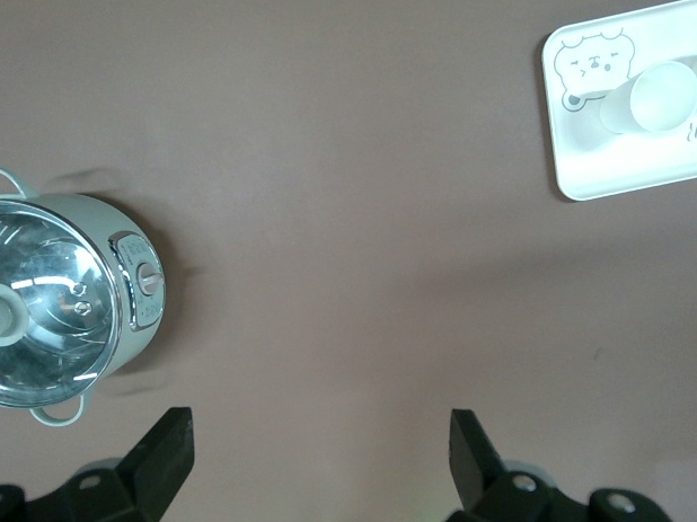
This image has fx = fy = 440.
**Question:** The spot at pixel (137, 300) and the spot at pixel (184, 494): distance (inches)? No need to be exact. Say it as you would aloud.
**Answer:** fourteen inches

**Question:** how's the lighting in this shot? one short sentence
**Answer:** the lighting is soft, with gentle shadows and some bright reflections.

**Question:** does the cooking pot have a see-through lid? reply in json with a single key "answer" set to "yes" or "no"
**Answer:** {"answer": "yes"}

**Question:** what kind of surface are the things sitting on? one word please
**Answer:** table

